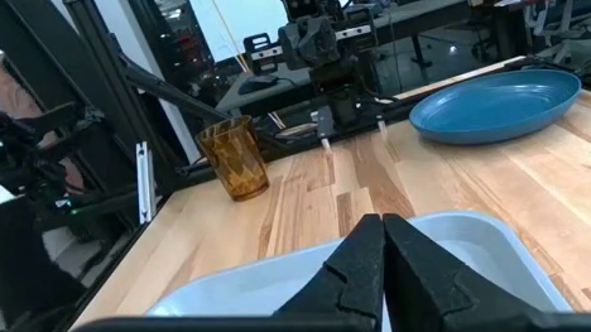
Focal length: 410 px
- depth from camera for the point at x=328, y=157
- 69.6 cm
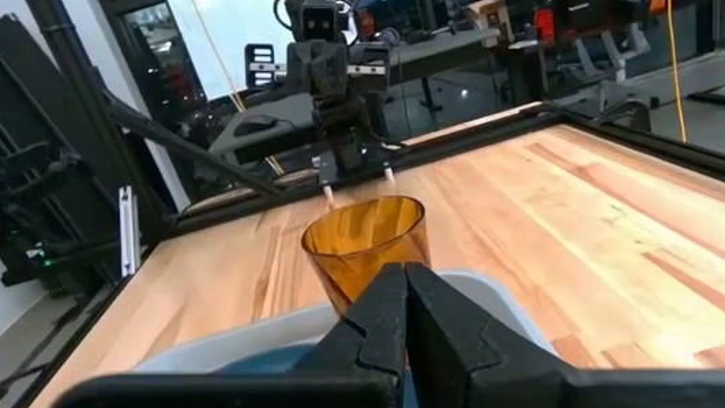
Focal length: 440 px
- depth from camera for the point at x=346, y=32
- 58.1 cm
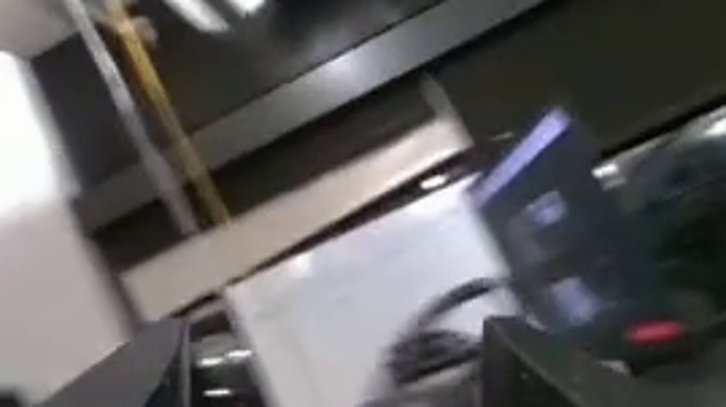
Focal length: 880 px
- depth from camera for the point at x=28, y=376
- 348.9 cm
